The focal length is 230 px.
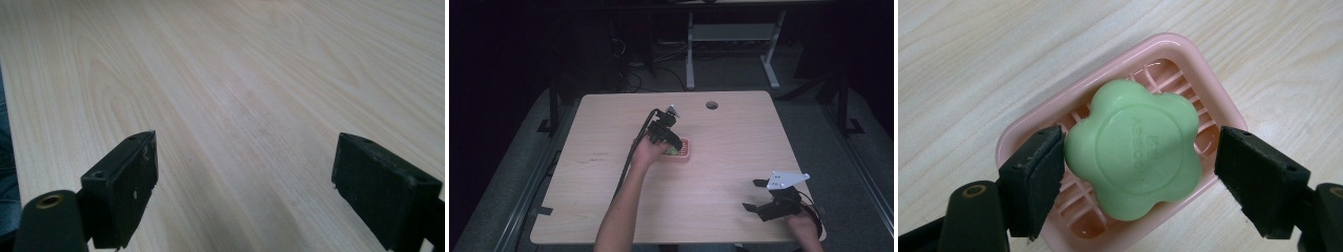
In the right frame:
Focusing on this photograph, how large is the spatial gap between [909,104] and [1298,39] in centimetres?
27.2

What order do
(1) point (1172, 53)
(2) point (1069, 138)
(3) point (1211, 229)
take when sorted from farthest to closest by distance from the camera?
(3) point (1211, 229), (1) point (1172, 53), (2) point (1069, 138)

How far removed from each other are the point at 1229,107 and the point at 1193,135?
0.041 metres

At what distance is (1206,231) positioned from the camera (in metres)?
0.153

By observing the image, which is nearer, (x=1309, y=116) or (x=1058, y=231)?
(x=1058, y=231)

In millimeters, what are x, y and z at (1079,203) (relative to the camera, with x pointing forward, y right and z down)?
(131, -24, 45)

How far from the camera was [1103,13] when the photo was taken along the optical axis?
15.7 centimetres

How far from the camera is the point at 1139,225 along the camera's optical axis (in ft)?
0.385

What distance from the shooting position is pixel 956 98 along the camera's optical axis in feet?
0.471

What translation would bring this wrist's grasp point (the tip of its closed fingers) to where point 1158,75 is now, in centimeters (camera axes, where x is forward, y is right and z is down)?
(3.2, 1.5, -4.0)

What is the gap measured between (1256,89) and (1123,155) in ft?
0.408

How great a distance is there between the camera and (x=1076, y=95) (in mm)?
121

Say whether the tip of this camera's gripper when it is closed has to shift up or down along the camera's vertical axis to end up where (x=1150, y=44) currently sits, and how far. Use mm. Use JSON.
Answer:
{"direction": "up", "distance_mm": 52}

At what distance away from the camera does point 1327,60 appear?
17.1 centimetres

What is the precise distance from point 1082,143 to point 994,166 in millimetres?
78

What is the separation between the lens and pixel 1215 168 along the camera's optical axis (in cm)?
10.0

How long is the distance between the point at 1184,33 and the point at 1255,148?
0.370 ft

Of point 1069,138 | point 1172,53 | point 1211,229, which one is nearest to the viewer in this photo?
point 1069,138

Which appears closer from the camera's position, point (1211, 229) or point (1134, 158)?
point (1134, 158)

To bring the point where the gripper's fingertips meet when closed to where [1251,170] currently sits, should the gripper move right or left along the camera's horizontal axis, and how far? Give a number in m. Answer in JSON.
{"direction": "right", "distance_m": 0.035}

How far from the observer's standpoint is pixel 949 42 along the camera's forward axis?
0.478ft

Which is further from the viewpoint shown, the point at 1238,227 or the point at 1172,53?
the point at 1238,227

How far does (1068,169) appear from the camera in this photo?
0.429ft

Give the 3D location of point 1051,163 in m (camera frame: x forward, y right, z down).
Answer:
(0.079, -0.024, 0.013)

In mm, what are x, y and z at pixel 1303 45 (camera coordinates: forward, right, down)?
(170, 138, -61)

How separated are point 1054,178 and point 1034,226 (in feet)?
0.059

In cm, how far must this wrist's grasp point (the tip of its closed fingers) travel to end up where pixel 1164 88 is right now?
4.8
